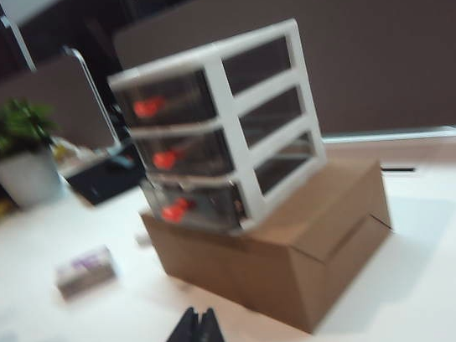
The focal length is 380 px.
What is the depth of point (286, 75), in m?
0.39
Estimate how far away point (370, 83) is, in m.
0.67
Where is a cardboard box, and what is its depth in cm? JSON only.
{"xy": [287, 269], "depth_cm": 32.2}
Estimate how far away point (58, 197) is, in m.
1.03
